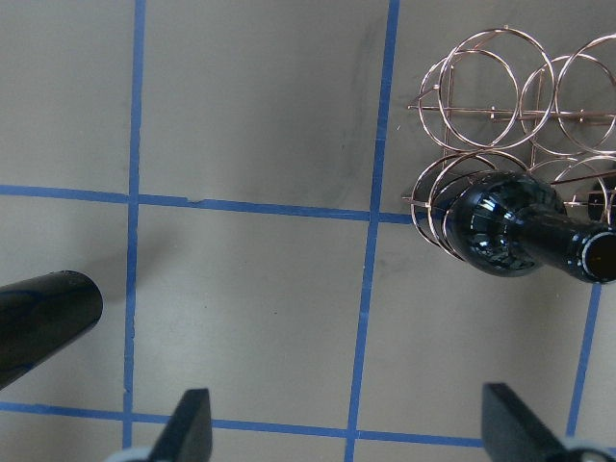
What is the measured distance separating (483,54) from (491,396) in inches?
15.07

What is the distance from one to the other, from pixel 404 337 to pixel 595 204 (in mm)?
230

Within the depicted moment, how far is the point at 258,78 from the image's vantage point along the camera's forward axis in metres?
0.434

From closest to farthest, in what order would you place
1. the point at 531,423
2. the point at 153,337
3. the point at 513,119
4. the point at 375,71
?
the point at 531,423, the point at 513,119, the point at 375,71, the point at 153,337

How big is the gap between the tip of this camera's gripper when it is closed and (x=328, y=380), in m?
0.334

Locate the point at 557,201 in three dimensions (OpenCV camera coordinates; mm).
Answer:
(157, -17, 285)

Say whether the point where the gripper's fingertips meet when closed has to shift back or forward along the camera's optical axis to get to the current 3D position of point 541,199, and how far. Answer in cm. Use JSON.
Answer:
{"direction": "forward", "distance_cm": 12.1}

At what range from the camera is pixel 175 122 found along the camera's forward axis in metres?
0.441

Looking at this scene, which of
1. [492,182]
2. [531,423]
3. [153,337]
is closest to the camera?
[531,423]

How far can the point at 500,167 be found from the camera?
0.443 meters

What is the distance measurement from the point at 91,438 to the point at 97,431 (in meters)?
0.011

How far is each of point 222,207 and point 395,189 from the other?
0.175m

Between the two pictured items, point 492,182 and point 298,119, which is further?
point 298,119

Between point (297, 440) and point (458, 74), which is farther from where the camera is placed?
point (297, 440)

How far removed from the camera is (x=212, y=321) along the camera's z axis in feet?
1.538

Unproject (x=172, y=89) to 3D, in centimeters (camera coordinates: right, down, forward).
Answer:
(-13.8, -13.7, 43.6)

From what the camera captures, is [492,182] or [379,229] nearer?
[492,182]

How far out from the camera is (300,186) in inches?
17.66

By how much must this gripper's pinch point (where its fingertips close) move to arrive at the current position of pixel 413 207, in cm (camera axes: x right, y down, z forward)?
(7.6, -7.8, 22.7)

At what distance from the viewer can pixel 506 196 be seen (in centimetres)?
28.5

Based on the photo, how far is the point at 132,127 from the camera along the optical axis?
0.442 meters

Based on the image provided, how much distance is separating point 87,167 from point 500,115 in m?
0.415

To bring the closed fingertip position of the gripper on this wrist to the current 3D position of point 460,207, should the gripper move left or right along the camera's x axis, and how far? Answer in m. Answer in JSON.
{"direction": "right", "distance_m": 0.088}

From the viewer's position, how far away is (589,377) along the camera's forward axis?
474mm

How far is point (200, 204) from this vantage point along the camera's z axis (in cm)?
45.2

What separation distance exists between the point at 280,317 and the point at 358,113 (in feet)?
0.733

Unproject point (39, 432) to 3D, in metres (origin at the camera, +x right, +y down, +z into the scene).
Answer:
(-0.303, 0.226, 0.488)
